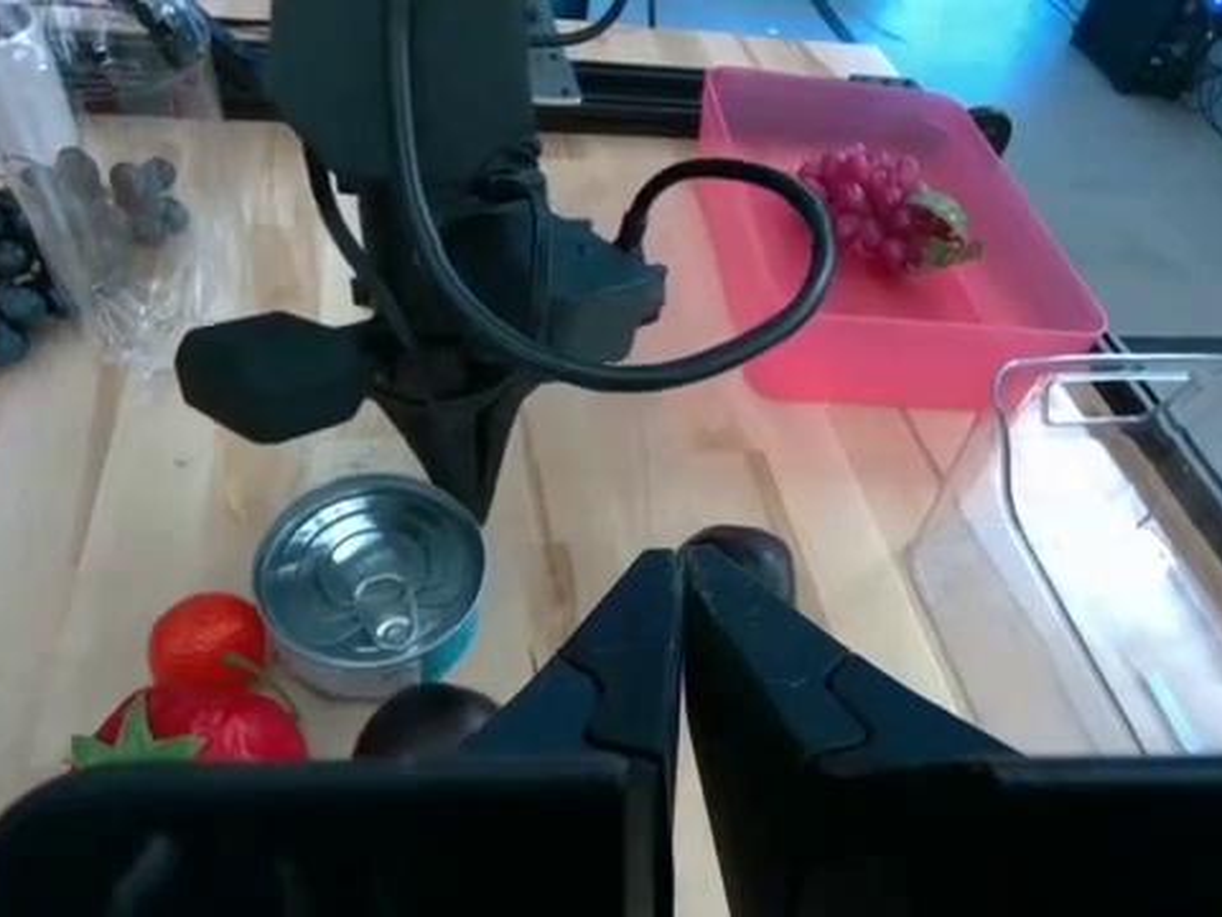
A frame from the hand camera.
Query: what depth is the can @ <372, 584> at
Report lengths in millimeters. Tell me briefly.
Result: The depth of the can @ <372, 584> is 311 mm.
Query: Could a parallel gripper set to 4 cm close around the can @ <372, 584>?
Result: nope
